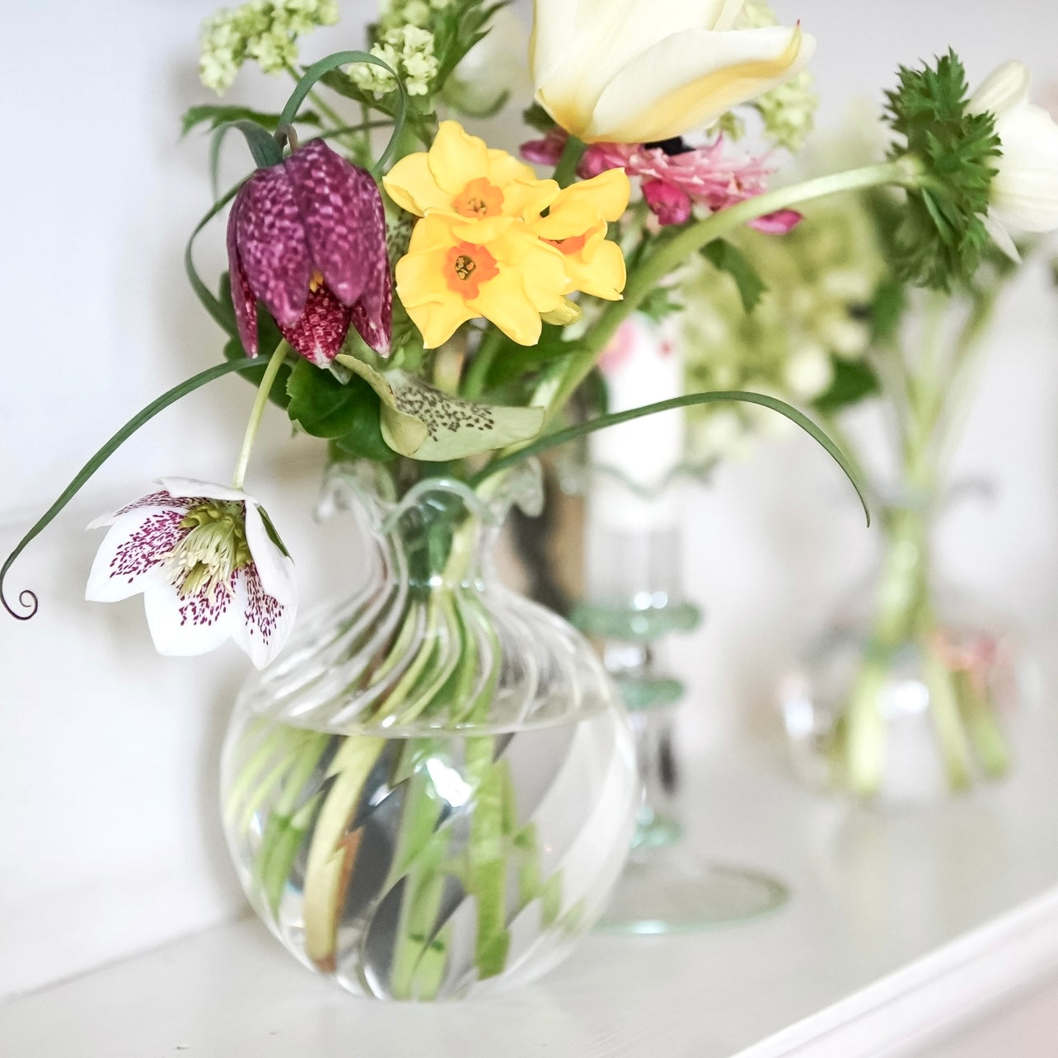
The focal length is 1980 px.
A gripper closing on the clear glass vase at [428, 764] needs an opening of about 8.4 cm.
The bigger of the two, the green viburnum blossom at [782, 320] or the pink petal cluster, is the green viburnum blossom.
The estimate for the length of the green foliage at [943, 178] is 4.6 cm.
